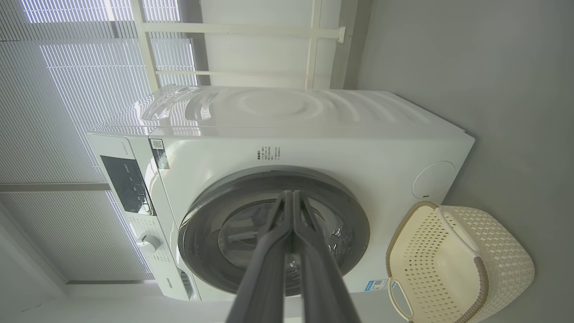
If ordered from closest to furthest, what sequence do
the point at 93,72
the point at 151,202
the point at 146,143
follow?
the point at 146,143 → the point at 151,202 → the point at 93,72

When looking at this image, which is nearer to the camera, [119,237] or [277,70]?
[277,70]

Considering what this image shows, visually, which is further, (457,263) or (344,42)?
(344,42)

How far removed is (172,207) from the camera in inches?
20.26

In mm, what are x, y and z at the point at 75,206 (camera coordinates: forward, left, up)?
(1702, 1680, -219)

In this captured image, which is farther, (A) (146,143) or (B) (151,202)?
(B) (151,202)

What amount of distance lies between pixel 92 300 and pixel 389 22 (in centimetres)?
311.6

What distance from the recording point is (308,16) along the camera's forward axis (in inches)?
45.72

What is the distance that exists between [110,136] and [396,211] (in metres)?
0.669

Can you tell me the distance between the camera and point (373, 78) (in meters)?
0.999

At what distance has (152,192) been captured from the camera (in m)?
0.491

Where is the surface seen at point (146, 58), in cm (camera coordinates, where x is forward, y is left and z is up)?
(111.7, 71.9, 62.4)

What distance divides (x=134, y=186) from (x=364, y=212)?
20.81 inches

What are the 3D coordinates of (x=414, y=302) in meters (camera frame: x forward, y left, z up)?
(0.570, -0.340, -0.325)

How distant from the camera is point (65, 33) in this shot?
3.710 ft

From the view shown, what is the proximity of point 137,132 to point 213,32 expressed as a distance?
3.262ft

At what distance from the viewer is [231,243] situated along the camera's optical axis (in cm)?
60.6

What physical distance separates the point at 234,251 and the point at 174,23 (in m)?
1.203

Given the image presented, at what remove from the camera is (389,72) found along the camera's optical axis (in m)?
0.877

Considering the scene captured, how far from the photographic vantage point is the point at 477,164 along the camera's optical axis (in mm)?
504

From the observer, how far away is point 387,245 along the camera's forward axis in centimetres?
64.7

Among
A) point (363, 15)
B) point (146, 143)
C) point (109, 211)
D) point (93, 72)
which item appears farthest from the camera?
point (109, 211)

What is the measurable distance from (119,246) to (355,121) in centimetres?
230.5
